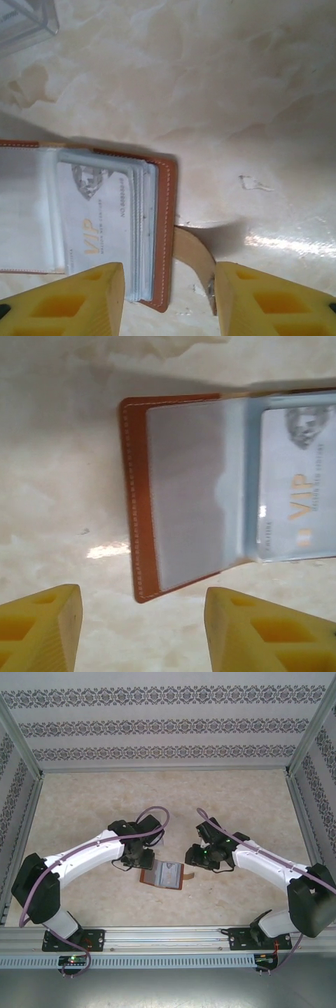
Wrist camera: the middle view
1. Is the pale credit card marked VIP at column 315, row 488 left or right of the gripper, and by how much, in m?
Right by 0.096 m.
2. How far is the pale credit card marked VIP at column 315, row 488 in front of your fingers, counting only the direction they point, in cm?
Approx. 8.3 cm.
